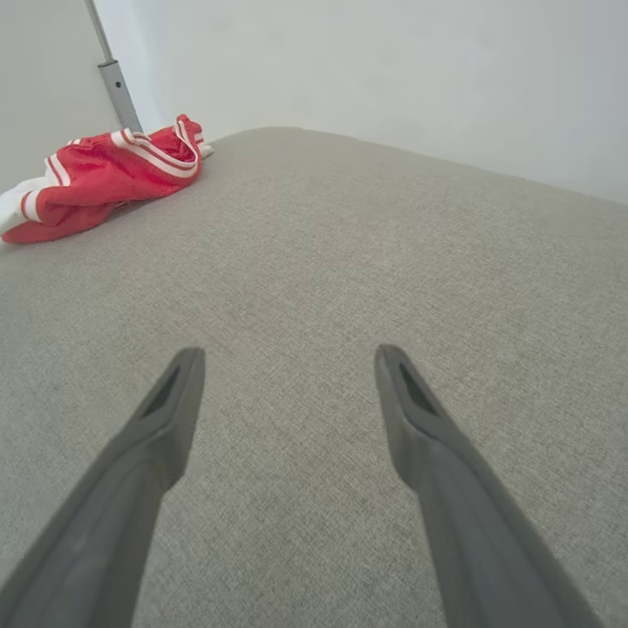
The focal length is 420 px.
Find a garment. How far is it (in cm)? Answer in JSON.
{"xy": [122, 167], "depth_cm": 39.3}
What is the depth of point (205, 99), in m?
0.897
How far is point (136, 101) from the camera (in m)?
1.023
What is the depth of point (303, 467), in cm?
19.3
